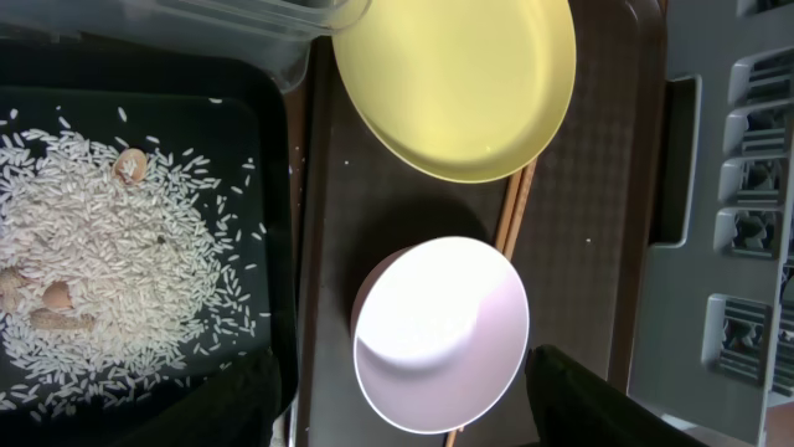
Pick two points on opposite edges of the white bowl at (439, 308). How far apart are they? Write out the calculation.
True size ~ 11.3 cm
Edges: (354, 339), (528, 332)
Apparent size = sqrt((528 - 354)**2 + (339 - 332)**2) = 174 px
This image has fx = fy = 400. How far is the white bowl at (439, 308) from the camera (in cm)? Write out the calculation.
Depth = focal length * true size / apparent size = 400 * 11.3 / 174 = 26.0 cm
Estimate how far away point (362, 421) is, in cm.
27.2
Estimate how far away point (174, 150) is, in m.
0.216
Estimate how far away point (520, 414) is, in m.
0.327
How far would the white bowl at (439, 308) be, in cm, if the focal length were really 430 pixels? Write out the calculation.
Depth = focal length * true size / apparent size = 430 * 11.3 / 174 = 27.9 cm
